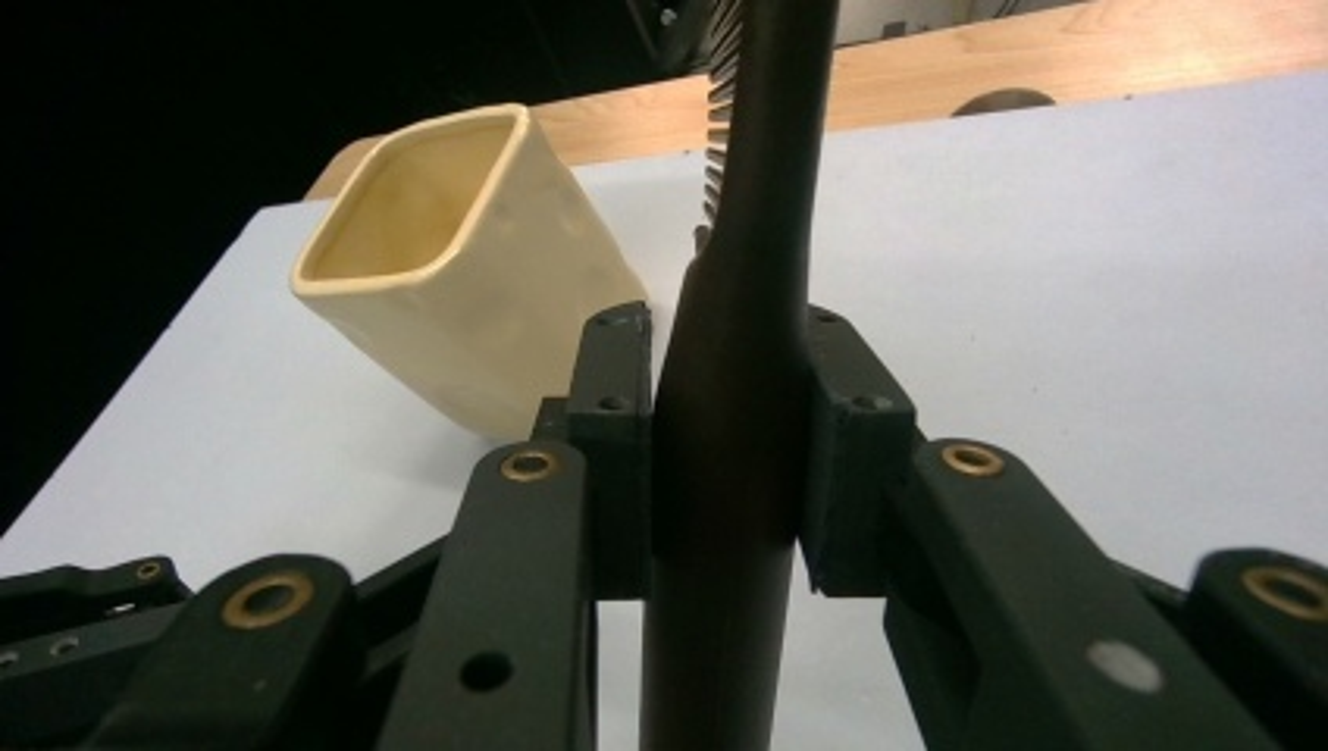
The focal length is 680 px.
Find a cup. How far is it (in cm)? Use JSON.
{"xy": [458, 267], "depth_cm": 20.4}
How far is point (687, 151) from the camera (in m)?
0.372
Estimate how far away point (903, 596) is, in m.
0.076
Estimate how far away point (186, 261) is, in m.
1.039
